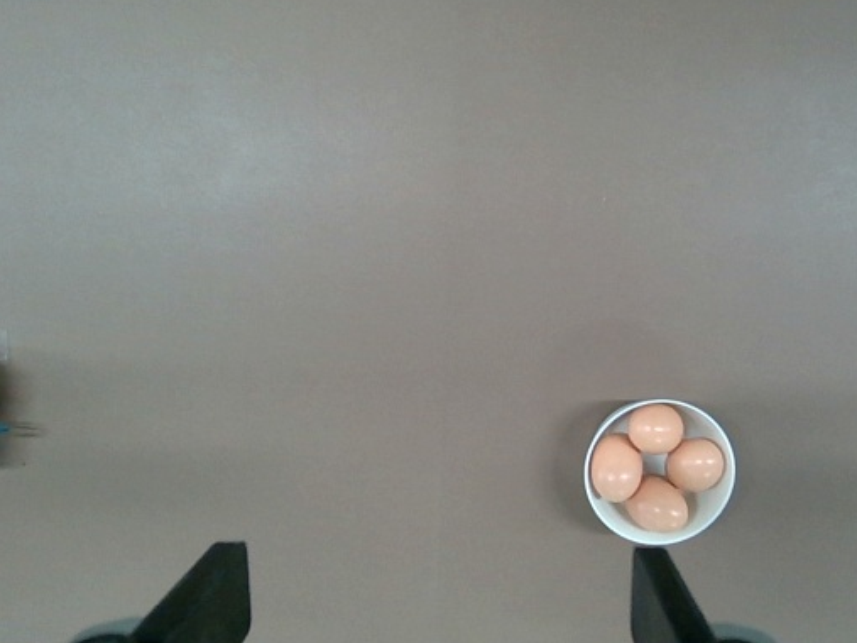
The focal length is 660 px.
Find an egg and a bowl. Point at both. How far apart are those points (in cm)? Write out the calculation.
Egg: pixel (614, 462), depth ≈ 51.4 cm
Bowl: pixel (709, 505), depth ≈ 51.9 cm
Gap in the image plane ≈ 8.4 cm
Depth gap = 51.9 - 51.4 = 0.5 cm
Distance = sqrt(gap in the image plane^2 + depth gap^2) = sqrt(8.4^2 + 0.5^2) = 8.4 cm
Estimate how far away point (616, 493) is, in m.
0.51
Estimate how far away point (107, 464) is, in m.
0.57
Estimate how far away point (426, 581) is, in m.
0.58
